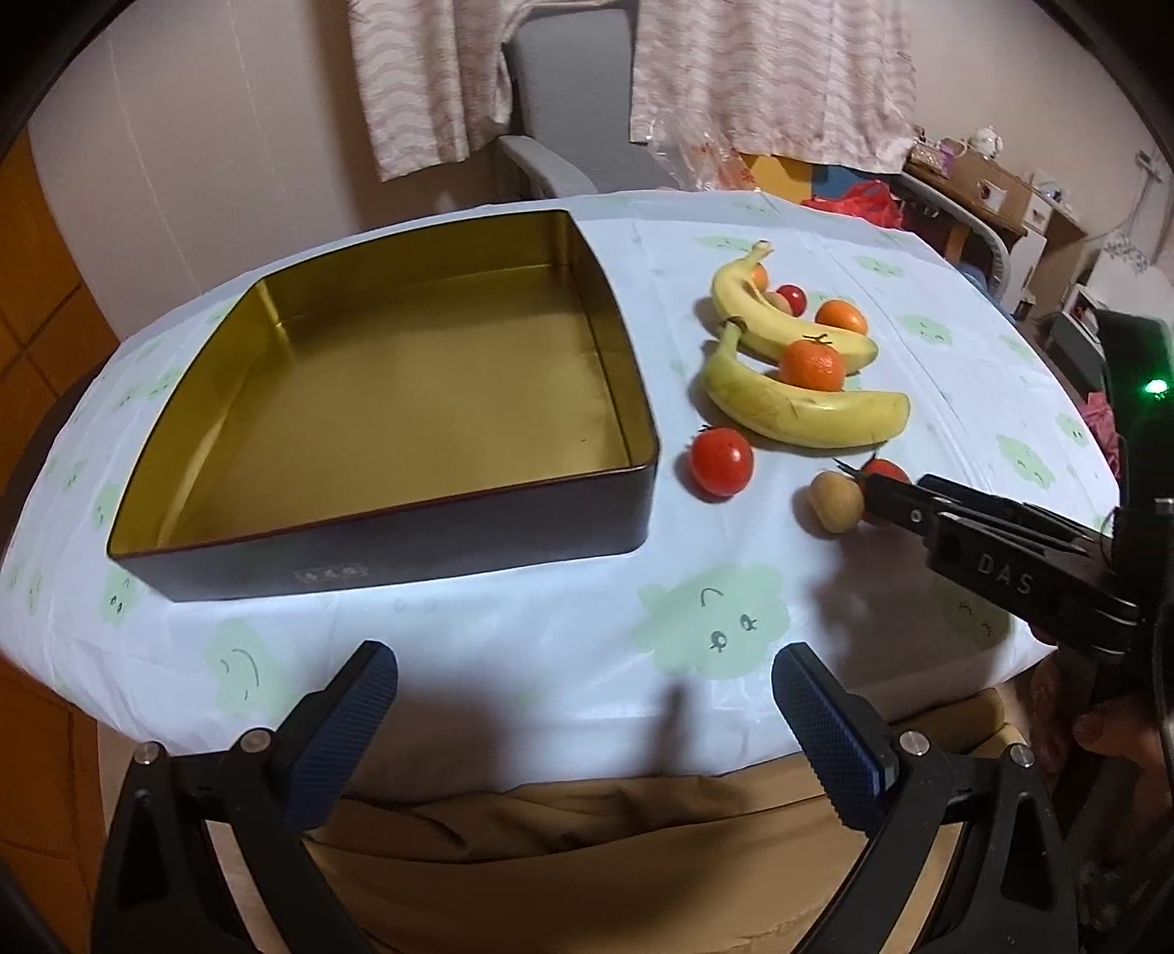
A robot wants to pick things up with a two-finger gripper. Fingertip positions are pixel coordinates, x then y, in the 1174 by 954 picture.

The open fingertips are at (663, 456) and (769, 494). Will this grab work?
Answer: No

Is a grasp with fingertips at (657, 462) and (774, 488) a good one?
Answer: No

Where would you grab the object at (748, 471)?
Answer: [[690, 435], [749, 516]]

